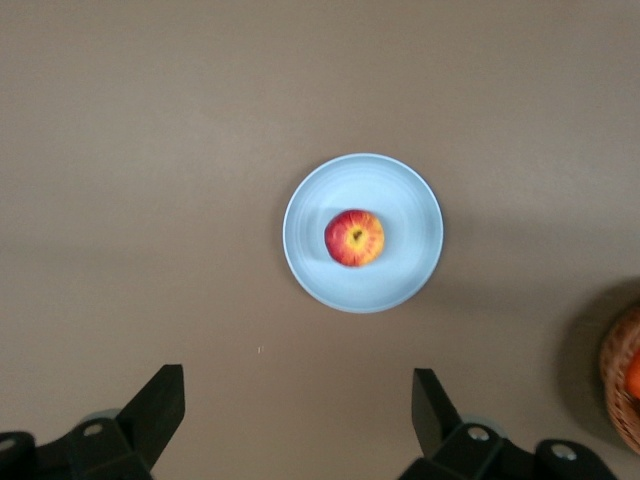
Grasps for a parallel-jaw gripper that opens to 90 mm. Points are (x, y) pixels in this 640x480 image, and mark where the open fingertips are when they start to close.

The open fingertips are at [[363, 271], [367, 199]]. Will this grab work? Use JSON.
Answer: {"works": true}

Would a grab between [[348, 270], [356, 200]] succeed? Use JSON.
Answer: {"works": true}

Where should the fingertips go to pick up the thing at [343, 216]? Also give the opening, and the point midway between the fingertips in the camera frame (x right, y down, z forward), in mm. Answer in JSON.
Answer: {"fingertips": [[319, 250], [387, 220]], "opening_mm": 89, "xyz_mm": [36, -10, 473]}

